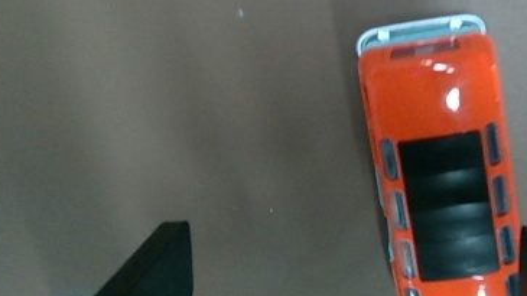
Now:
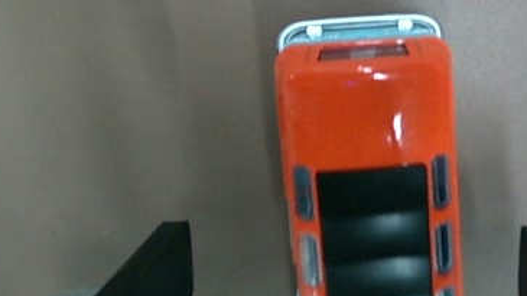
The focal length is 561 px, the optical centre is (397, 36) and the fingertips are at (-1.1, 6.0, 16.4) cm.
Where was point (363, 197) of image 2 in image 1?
[434, 159]
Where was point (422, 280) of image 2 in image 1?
[485, 221]
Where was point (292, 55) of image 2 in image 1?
[370, 56]
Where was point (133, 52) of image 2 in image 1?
[244, 65]
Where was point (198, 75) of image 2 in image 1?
[295, 78]
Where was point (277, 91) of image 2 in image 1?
[362, 84]
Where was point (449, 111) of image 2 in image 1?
[496, 90]
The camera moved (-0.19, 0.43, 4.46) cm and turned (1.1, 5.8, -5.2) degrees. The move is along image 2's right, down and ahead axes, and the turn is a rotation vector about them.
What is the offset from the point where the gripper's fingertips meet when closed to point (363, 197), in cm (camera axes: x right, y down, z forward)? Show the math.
Match in image 1: (434, 159)
Lens distortion: small
With the camera's turn undone = (434, 159) rotated by (-1.1, -5.8, 5.2) degrees = (365, 171)
Disparity in y = 171 - 197 = -26 px
Pixels from centre = 171 - 36 = 135 px
Depth = (focal length * move down - pixels from centre * move ahead) / disparity = (561 * 0.43 - 135 * 4.46) / (-26) = (241.23 - 602.1) / (-26) = -360.87 / (-26) = 13.9 cm
Right of the camera = (x - centre x) * depth / focal length = (363 - 397) * 13.9 / 561 = -0.8 cm
Down from the camera = (y - centre y) * depth / focal length = (197 - 36) * 13.9 / 561 = 4.0 cm
Offset = (right, down, depth) - fingertips = (-0.8, 4.0, 13.9) - (-1.1, 6.0, 16.4) = (0.3, -2.0, -2.5) cm
If I closed now, would that point be between the fingertips? no
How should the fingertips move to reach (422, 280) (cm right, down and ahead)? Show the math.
Match in image 1: (485, 221)
Lens distortion: small
With the camera's turn undone = (485, 221) rotated by (-1.1, -5.8, 5.2) degrees = (410, 236)
Disparity in y = 236 - 280 = -44 px
Pixels from centre = 236 - 36 = 200 px
Depth = (focal length * move down - pixels from centre * move ahead) / disparity = (561 * 0.43 - 200 * 4.46) / (-44) = (241.23 - 892) / (-44) = -650.77 / (-44) = 14.8 cm
Right of the camera = (x - centre x) * depth / focal length = (422 - 397) * 14.8 / 561 = 0.7 cm
Down from the camera = (y - centre y) * depth / focal length = (280 - 36) * 14.8 / 561 = 6.4 cm
Offset = (right, down, depth) - fingertips = (0.7, 6.4, 14.8) - (-1.1, 6.0, 16.4) = (1.8, 0.4, -1.6) cm
If I closed now, would that point be between the fingertips? yes
